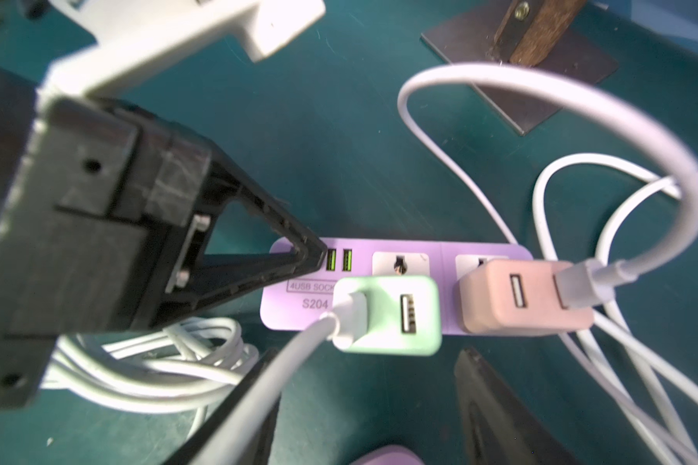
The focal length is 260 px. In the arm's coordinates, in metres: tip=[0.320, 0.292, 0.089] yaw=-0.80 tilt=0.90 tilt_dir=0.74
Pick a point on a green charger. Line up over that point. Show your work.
Green charger: pixel (384, 318)
Going straight down, the gripper lands at: (368, 360)
Offset right in the picture ≈ 0.004 m
Offset up in the picture ≈ 0.017 m
Picture right, in the arm's axes = (cos(yaw), sin(yaw)) = (cos(-0.80), sin(-0.80)) = (0.697, -0.717)
Picture up, in the arm's axes = (-sin(yaw), cos(yaw)) = (0.717, 0.697)
Move = offset right × picture right + offset up × picture up = 0.004 × (0.697, -0.717) + 0.017 × (0.717, 0.697) = (0.015, 0.009) m
New position = tip + move = (0.320, 0.292) + (0.015, 0.009) = (0.335, 0.301) m
Length of the move = √(0.015² + 0.009²) = 0.017 m
Already lined up (within 0.02 m)? 0.017 < 0.02, so yes
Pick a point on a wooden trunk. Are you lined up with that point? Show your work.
Wooden trunk: pixel (532, 28)
Going straight down, the gripper lands at: (368, 360)
Offset right in the picture ≈ 0.138 m
Offset up in the picture ≈ 0.235 m
Picture right, in the arm's axes = (cos(yaw), sin(yaw)) = (cos(-0.80), sin(-0.80)) = (0.697, -0.717)
Picture up, in the arm's axes = (-sin(yaw), cos(yaw)) = (0.717, 0.697)
Move = offset right × picture right + offset up × picture up = 0.138 × (0.697, -0.717) + 0.235 × (0.717, 0.697) = (0.265, 0.065) m
New position = tip + move = (0.320, 0.292) + (0.265, 0.065) = (0.585, 0.357) m
Length of the move = √(0.265² + 0.065²) = 0.273 m
Lined up (within 0.02 m)? 0.273 ≥ 0.02, so no
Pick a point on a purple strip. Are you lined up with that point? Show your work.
Purple strip: pixel (439, 262)
Going straight down, the gripper lands at: (368, 360)
Offset right in the picture ≈ 0.042 m
Offset up in the picture ≈ 0.050 m
Picture right, in the arm's axes = (cos(yaw), sin(yaw)) = (cos(-0.80), sin(-0.80)) = (0.697, -0.717)
Picture up, in the arm's axes = (-sin(yaw), cos(yaw)) = (0.717, 0.697)
Move = offset right × picture right + offset up × picture up = 0.042 × (0.697, -0.717) + 0.050 × (0.717, 0.697) = (0.065, 0.005) m
New position = tip + move = (0.320, 0.292) + (0.065, 0.005) = (0.385, 0.297) m
Length of the move = √(0.065² + 0.005²) = 0.065 m
Lined up (within 0.02 m)? 0.065 ≥ 0.02, so no
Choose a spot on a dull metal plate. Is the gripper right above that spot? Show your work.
Dull metal plate: pixel (583, 64)
Going straight down, the gripper lands at: (368, 360)
Offset right in the picture ≈ 0.221 m
Offset up in the picture ≈ 0.254 m
Picture right, in the arm's axes = (cos(yaw), sin(yaw)) = (cos(-0.80), sin(-0.80)) = (0.697, -0.717)
Picture up, in the arm's axes = (-sin(yaw), cos(yaw)) = (0.717, 0.697)
Move = offset right × picture right + offset up × picture up = 0.221 × (0.697, -0.717) + 0.254 × (0.717, 0.697) = (0.336, 0.019) m
New position = tip + move = (0.320, 0.292) + (0.336, 0.019) = (0.656, 0.311) m
Length of the move = √(0.336² + 0.019²) = 0.337 m
Lined up (within 0.02 m)? 0.337 ≥ 0.02, so no
